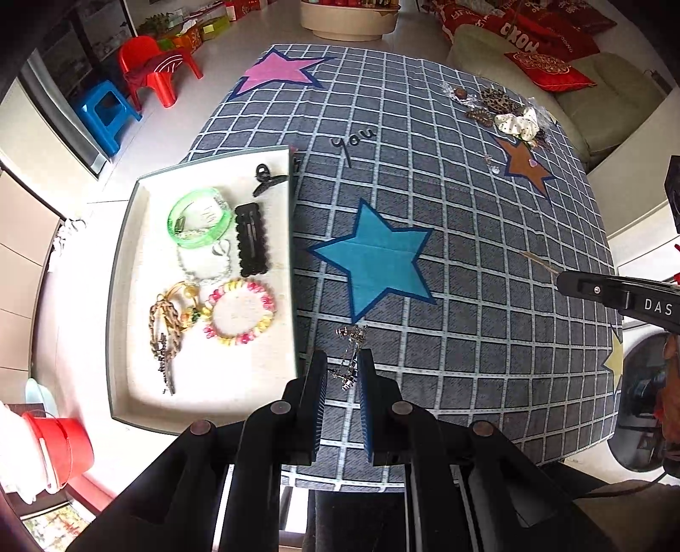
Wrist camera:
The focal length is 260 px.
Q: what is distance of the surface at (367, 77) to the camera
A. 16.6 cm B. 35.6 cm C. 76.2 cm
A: B
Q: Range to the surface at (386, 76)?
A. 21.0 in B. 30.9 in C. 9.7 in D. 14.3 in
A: D
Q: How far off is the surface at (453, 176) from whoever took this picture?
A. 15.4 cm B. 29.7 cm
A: B
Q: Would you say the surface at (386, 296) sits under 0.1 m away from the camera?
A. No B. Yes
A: A
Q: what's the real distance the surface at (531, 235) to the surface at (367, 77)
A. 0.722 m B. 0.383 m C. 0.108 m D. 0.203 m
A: B
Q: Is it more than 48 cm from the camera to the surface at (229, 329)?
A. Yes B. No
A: B
